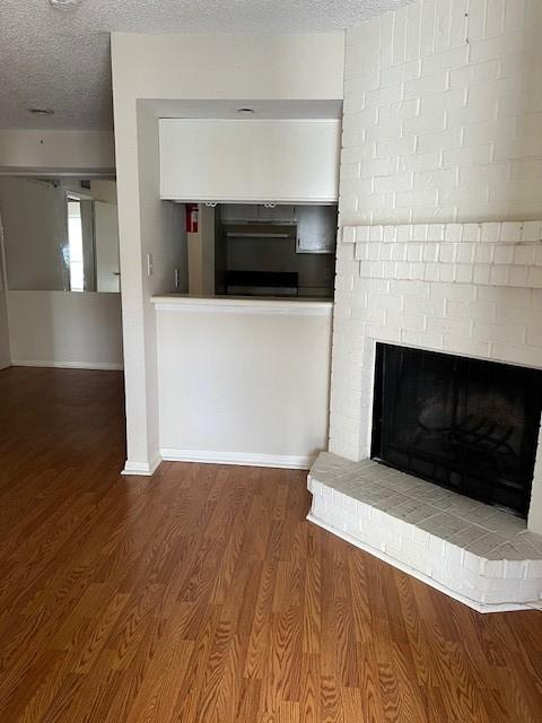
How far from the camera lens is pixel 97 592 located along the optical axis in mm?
2029

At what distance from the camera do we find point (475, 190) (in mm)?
2121

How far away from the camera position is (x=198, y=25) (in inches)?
98.0

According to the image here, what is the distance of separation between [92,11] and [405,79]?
147cm

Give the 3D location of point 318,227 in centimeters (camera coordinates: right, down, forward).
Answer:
(53, -149, 568)

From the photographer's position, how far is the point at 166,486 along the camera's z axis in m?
2.95

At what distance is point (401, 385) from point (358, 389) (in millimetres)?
222

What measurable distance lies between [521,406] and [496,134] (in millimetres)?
1128

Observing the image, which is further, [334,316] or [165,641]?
[334,316]

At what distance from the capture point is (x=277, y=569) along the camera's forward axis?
2.19 metres

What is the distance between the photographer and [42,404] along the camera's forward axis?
450 centimetres

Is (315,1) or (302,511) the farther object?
(302,511)

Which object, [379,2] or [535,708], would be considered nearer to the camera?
[535,708]

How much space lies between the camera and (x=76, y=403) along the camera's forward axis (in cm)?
457

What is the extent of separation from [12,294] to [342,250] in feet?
14.7

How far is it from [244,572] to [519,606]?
3.60 ft

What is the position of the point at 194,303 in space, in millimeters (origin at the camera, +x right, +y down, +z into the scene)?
(-459, -350, 3076)

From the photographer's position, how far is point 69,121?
431 cm

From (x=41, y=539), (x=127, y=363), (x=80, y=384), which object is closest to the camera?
(x=41, y=539)

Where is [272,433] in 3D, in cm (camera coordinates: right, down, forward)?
(1, 45, 320)

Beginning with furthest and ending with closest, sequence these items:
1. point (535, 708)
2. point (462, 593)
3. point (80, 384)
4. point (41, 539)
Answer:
point (80, 384)
point (41, 539)
point (462, 593)
point (535, 708)

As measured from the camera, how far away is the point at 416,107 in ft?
7.48

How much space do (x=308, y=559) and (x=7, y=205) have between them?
5047 millimetres
